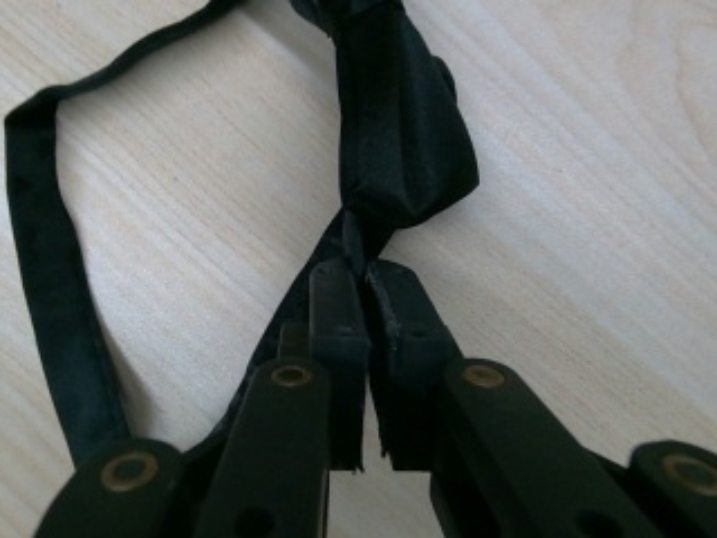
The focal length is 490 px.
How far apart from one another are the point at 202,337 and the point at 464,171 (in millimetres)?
76

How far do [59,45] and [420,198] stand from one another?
0.345 feet

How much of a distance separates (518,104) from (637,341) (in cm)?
6.7

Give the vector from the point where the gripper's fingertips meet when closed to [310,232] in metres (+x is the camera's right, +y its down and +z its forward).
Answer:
(-0.011, -0.016, 0.012)

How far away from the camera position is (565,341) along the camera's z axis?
128 mm

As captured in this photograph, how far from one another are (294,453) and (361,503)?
8.2 cm

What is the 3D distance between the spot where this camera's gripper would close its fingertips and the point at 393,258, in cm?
1.8

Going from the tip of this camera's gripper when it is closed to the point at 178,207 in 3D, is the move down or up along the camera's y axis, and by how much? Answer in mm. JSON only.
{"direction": "up", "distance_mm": 22}

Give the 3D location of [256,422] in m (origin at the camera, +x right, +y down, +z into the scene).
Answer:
(-0.013, 0.019, 0.059)

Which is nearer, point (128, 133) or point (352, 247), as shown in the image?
point (352, 247)

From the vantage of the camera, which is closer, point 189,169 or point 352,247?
point 352,247

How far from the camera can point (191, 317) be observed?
0.404 ft

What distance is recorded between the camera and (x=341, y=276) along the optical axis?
3.66 inches

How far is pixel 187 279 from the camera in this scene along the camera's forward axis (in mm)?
123

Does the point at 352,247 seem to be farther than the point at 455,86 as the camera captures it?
No

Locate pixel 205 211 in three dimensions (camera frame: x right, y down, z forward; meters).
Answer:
(-0.040, -0.015, 0.123)

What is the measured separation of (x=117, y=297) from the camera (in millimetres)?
122

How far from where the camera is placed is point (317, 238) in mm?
125

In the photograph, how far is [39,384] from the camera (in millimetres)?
121

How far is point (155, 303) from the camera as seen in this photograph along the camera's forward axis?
0.123 meters

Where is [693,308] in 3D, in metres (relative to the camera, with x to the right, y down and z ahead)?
(0.084, 0.010, 0.130)

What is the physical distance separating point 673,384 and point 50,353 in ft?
0.524

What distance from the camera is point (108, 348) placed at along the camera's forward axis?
12.2 centimetres

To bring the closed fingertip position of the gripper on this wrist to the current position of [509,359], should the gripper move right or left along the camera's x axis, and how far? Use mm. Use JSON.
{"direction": "right", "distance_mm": 39}
